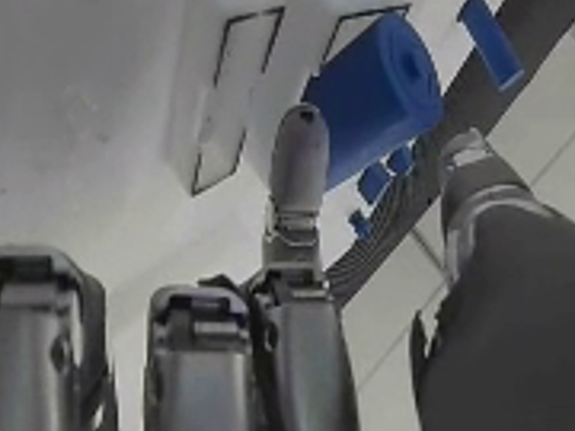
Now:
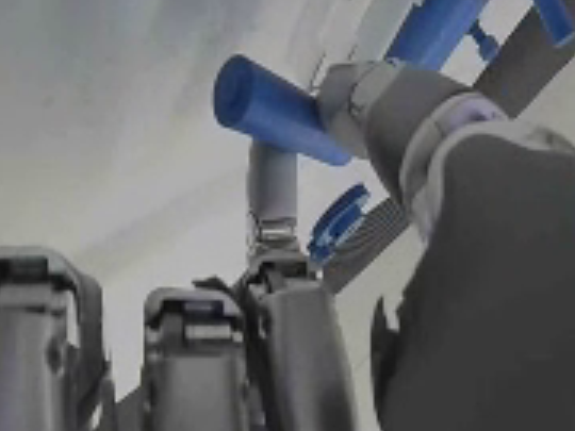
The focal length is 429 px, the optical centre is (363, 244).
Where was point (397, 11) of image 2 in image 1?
[292, 86]
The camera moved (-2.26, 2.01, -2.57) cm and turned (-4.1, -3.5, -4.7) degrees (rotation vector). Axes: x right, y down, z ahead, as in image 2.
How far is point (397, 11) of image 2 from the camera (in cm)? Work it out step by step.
Same point in image 1: (292, 86)
Lens distortion: too large to triangulate
Depth by eye: about 14.7 cm
